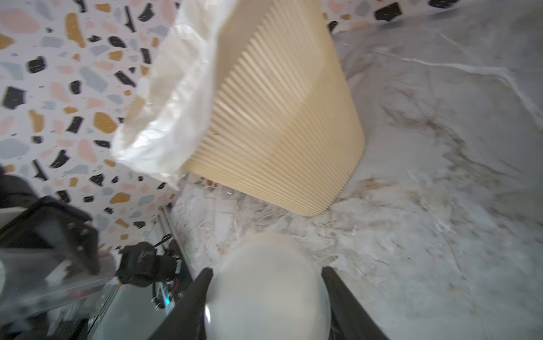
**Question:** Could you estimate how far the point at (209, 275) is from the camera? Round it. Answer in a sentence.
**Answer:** The distance between the camera and the point at (209, 275) comes out to 0.09 m.

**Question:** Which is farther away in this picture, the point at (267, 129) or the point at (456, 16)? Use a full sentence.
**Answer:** Comparing the point at (456, 16) and the point at (267, 129), the more distant object is the point at (456, 16).

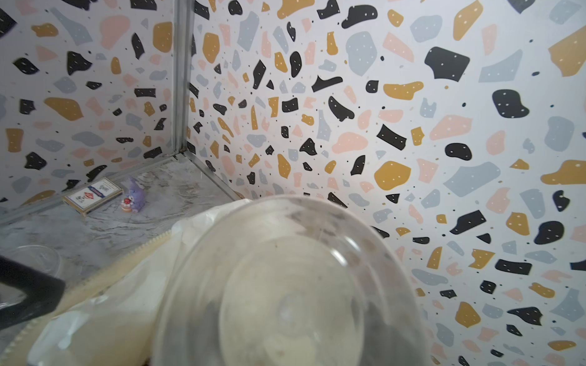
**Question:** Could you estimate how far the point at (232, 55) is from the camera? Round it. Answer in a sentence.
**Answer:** The distance between the camera and the point at (232, 55) comes out to 0.49 m.

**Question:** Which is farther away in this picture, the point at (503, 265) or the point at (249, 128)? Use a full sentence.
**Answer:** Comparing the point at (249, 128) and the point at (503, 265), the more distant object is the point at (249, 128).

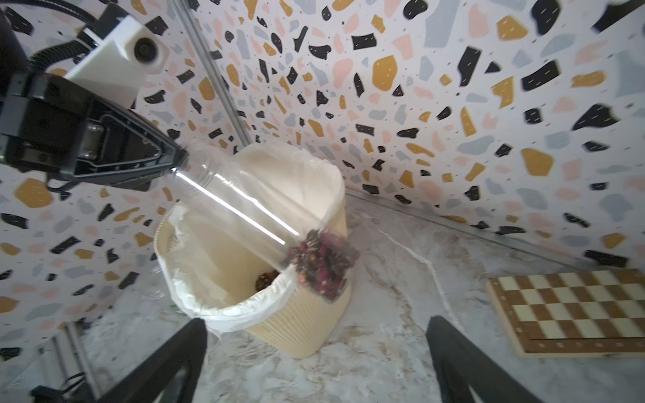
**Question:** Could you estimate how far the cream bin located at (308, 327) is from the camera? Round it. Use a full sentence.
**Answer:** The distance between the camera and the cream bin located at (308, 327) comes out to 0.36 m.

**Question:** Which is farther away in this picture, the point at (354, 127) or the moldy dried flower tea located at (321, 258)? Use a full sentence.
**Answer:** Comparing the moldy dried flower tea located at (321, 258) and the point at (354, 127), the more distant object is the point at (354, 127).

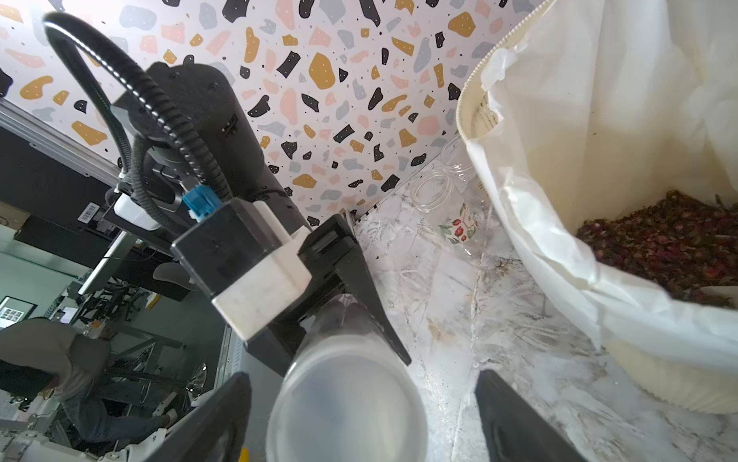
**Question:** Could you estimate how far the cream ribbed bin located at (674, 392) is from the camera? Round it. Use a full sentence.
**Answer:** The distance between the camera and the cream ribbed bin located at (674, 392) comes out to 0.25 m.

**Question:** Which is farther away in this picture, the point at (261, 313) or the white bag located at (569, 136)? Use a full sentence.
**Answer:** Comparing the white bag located at (569, 136) and the point at (261, 313), the more distant object is the white bag located at (569, 136).

